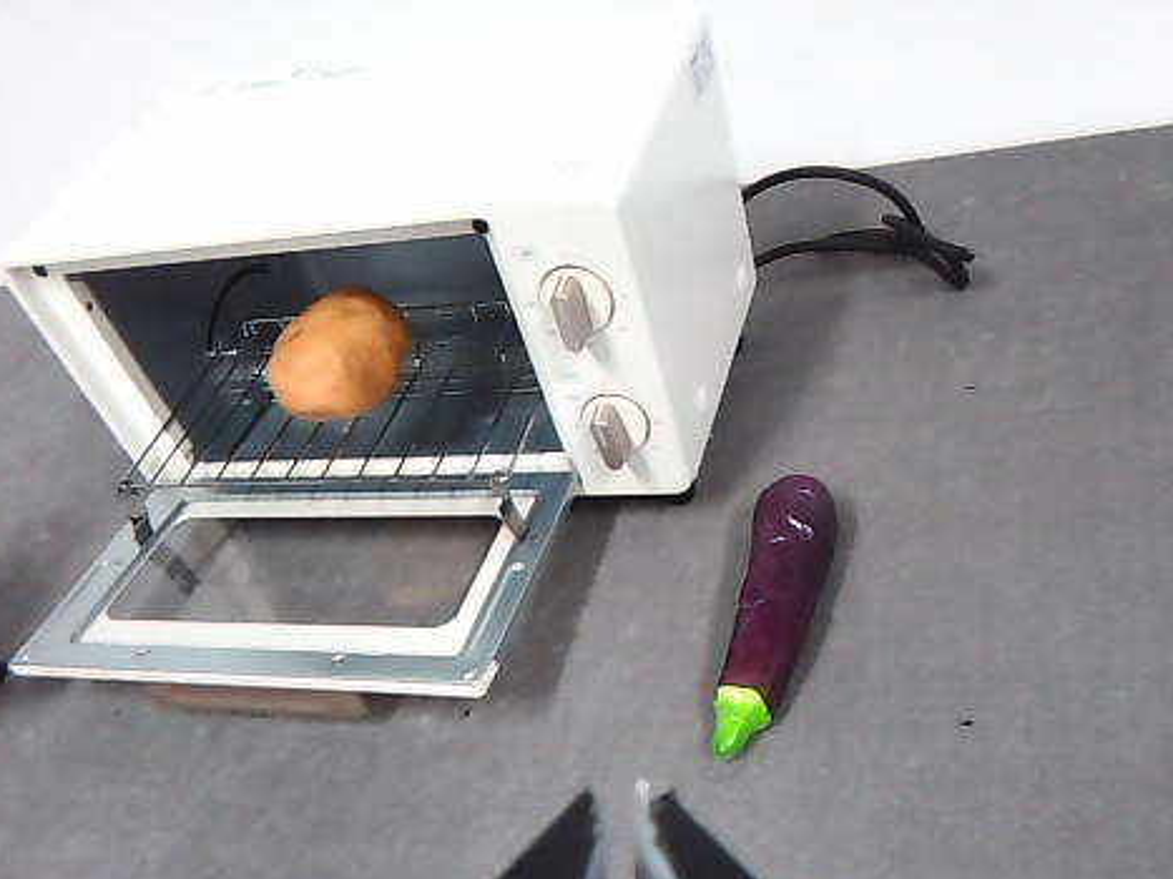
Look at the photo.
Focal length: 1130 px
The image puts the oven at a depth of 50.6 cm.
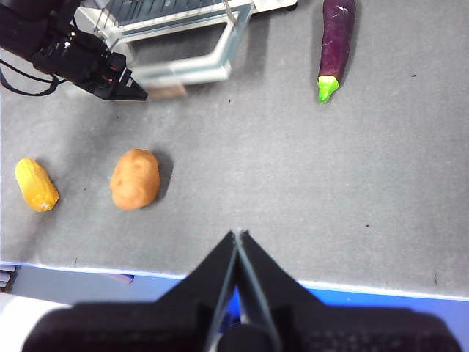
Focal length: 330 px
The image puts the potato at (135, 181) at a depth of 44.2 cm.
